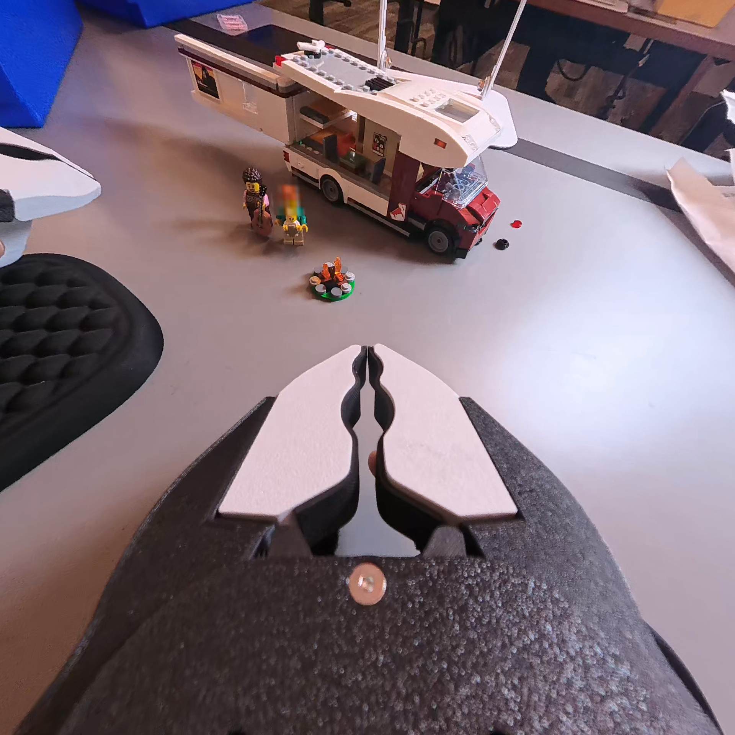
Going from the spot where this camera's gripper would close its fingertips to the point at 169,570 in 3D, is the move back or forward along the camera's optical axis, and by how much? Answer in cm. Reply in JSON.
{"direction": "back", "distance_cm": 9.0}

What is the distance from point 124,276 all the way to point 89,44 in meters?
0.419

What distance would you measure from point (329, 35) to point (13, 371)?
645 mm

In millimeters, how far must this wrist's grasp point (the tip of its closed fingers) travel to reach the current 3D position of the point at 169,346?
129

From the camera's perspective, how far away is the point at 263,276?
8.91 inches

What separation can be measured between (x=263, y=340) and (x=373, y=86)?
195 mm

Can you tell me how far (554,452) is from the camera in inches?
7.19

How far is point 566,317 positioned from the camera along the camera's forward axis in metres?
0.240

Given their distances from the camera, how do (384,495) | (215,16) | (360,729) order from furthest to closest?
(215,16), (384,495), (360,729)

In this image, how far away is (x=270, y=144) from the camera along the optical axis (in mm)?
316

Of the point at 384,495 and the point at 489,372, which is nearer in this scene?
the point at 384,495

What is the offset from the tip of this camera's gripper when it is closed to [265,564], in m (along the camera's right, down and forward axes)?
(-0.017, 0.041, -0.093)

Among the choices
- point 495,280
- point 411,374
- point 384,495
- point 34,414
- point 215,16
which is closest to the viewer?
point 384,495

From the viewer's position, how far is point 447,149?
19.5 centimetres

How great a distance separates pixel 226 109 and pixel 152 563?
1.168 ft

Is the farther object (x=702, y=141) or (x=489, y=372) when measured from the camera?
(x=702, y=141)

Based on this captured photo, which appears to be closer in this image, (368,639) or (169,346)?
(368,639)

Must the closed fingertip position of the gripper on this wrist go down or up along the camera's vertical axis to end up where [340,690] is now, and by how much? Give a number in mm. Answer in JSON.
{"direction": "down", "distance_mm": 50}

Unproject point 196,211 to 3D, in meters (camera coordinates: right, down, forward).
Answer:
(-0.140, -0.129, 0.253)

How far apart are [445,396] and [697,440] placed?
216 mm

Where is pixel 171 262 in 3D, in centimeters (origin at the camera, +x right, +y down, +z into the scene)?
(-14.1, -7.6, 22.2)

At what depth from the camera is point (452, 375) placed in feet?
0.663

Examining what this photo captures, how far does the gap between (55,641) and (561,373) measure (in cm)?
29.0

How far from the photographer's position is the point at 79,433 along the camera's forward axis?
0.157 m

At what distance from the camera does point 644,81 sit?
44.61 inches

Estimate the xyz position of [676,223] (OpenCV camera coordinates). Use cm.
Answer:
(32.7, -15.2, 32.6)

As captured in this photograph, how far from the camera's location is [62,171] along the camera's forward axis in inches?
6.36
